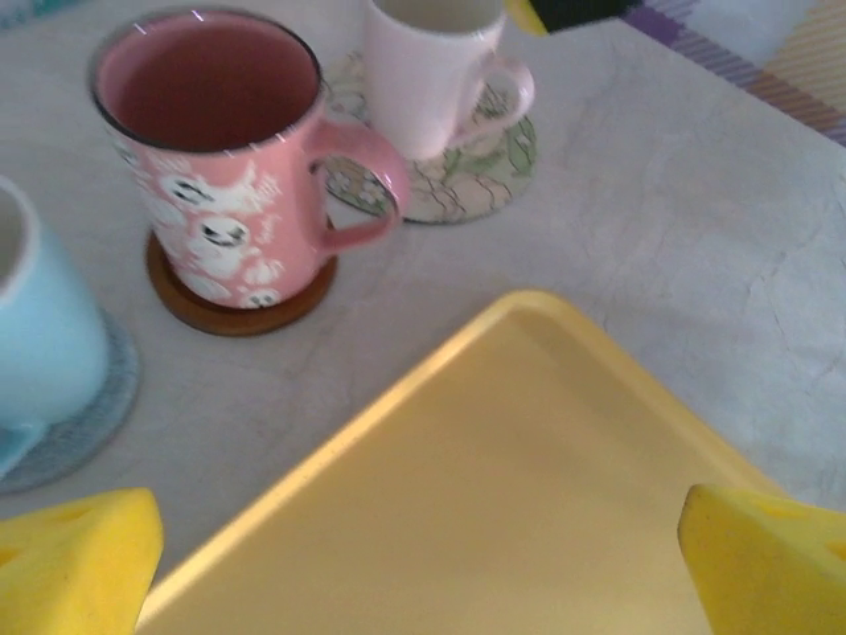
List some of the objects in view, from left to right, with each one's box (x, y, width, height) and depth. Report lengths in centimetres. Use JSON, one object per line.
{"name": "light blue mug", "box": [0, 176, 108, 302], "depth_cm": 19.5}
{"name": "blue coaster", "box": [0, 312, 140, 183], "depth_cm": 24.3}
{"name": "pink mug", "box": [90, 9, 320, 299], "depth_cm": 24.2}
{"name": "yellow tray", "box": [140, 291, 641, 344], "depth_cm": 26.8}
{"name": "brown wooden coaster", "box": [145, 233, 192, 104], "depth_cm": 28.0}
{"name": "green floral coaster", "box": [327, 53, 210, 172], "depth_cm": 36.5}
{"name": "white mug", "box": [364, 0, 170, 160], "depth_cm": 28.2}
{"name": "plaid cloth", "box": [625, 0, 221, 146], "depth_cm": 48.8}

